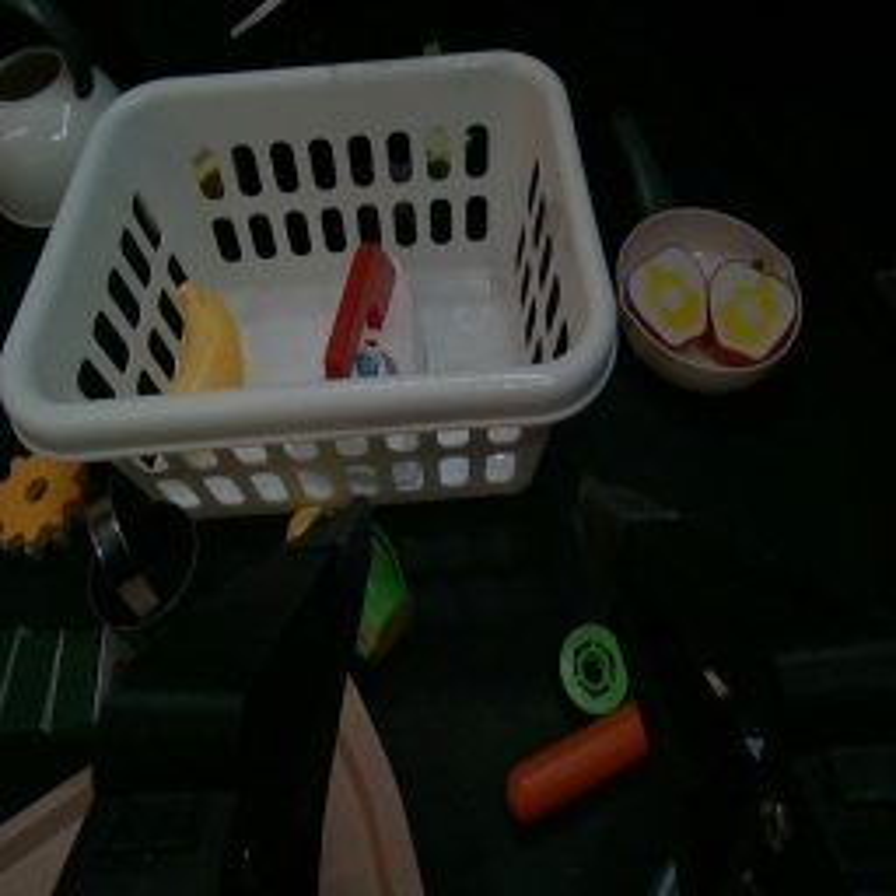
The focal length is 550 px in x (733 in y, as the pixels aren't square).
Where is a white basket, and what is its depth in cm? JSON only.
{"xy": [516, 316], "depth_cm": 39.1}
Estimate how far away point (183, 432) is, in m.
0.238
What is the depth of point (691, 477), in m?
0.346
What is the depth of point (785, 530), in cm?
32.8
